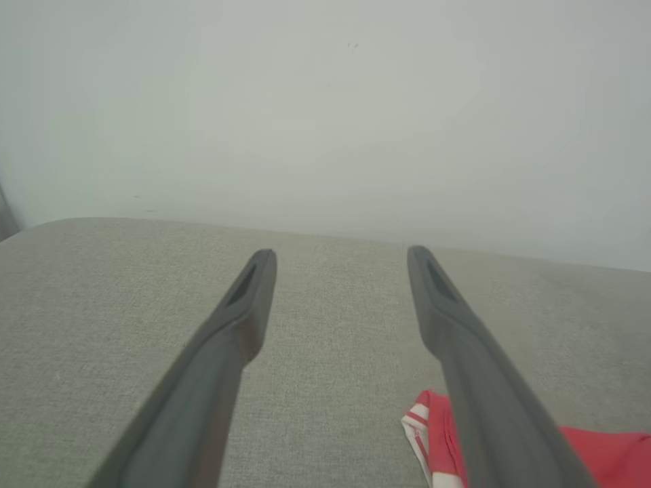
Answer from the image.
The distance between the camera and point [553, 368] comes out to 302 mm.
Point [409, 173] has a depth from the camera of 640 mm.
The segment joining point [40, 26] and point [344, 48] has a length of 499 mm.
The z-distance from the camera to point [344, 48] is 537 mm.
Seen from the camera, of point [107, 315] and point [612, 136] the further one is point [612, 136].
The distance separating point [553, 368] and point [409, 173] is roughly 430 mm.
